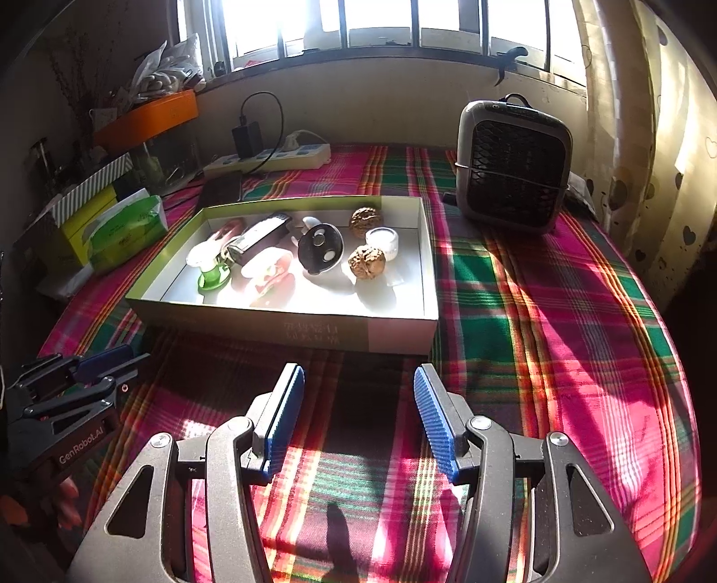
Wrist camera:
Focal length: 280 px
**Question:** Suppose someone mistakenly exchanged the positions of the walnut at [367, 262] and the grey heater. Would the grey heater end up on the left or right of the walnut from this camera's view?
**Answer:** Left

**Question:** Scanning the photo bottom row first and moving up, which gets encountered later, the walnut or the grey heater?
**Answer:** The grey heater

**Question:** After spinning the image a full circle, would the grey heater lie right or left of centre?
**Answer:** Right

